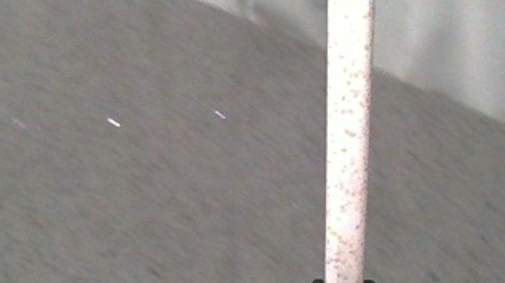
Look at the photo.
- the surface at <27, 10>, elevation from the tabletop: 0.0 centimeters.
